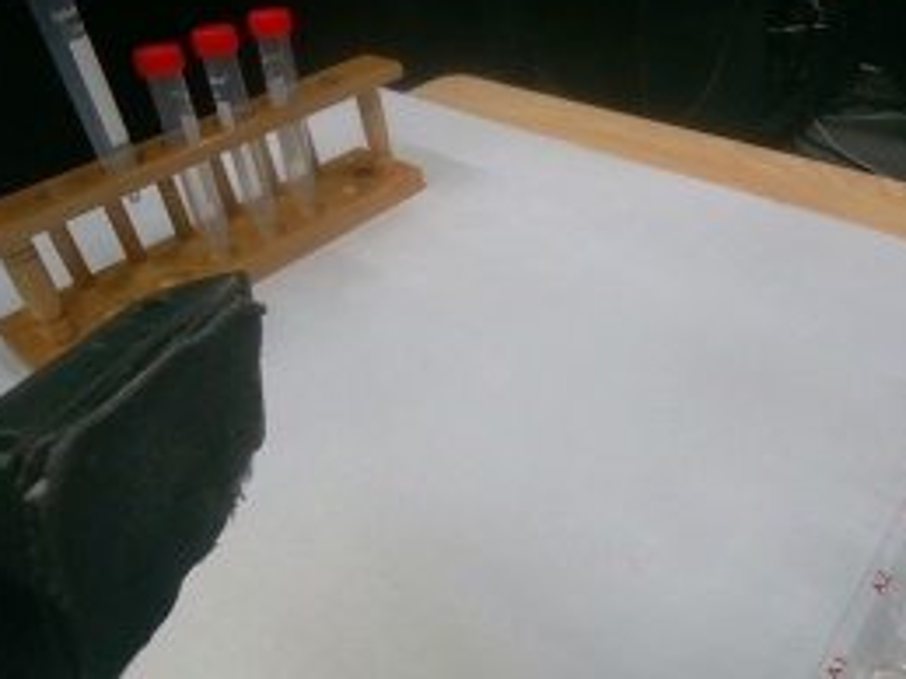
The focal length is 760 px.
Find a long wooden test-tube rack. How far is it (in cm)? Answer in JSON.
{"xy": [365, 180], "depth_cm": 48.5}
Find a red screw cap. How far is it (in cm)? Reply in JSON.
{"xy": [271, 22], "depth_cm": 39.5}
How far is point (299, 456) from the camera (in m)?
0.311
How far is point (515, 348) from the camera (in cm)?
35.6
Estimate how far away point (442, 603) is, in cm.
25.1
